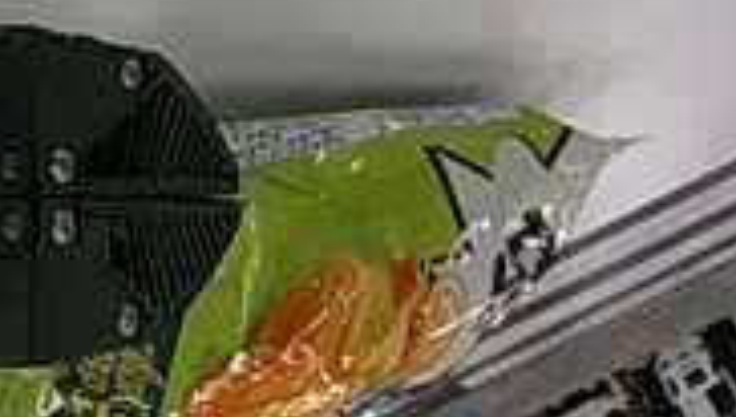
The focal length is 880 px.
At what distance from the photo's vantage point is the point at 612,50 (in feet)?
1.172

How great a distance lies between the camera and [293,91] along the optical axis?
0.975 ft

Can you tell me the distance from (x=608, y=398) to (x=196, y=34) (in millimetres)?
9150

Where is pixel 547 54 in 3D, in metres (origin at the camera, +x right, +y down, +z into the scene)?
(0.071, -0.061, 0.339)

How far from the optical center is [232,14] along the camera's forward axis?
250mm

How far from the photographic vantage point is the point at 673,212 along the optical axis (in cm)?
400.1

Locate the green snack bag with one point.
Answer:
(345, 277)

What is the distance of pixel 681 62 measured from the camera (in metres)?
0.396

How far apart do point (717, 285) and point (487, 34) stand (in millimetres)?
6933

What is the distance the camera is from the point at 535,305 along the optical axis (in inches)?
182.92

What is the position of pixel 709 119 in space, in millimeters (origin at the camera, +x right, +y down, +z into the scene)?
(198, -52, 485)

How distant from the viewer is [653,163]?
51.8cm

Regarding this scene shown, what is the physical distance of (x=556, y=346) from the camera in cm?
631.0
